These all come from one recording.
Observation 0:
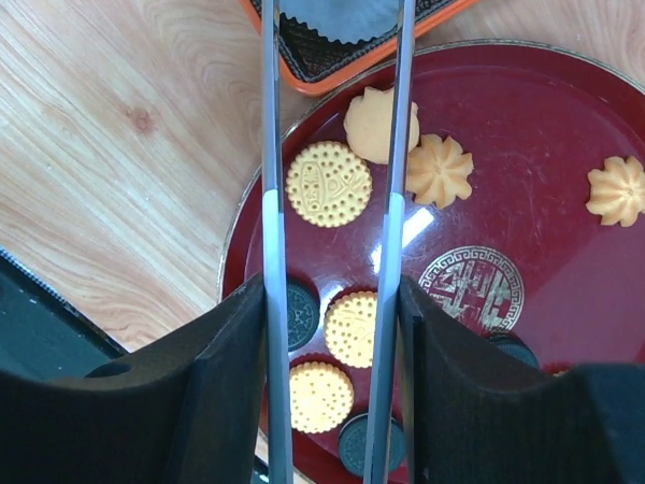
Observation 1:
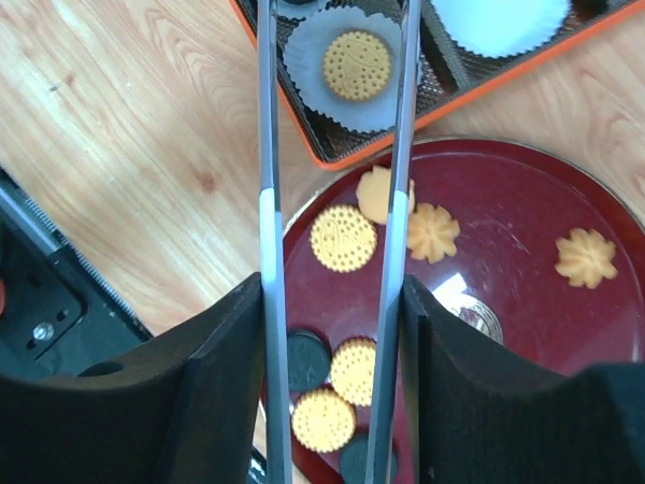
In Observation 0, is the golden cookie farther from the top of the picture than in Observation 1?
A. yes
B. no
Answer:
A.
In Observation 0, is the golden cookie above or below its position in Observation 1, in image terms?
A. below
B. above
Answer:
A.
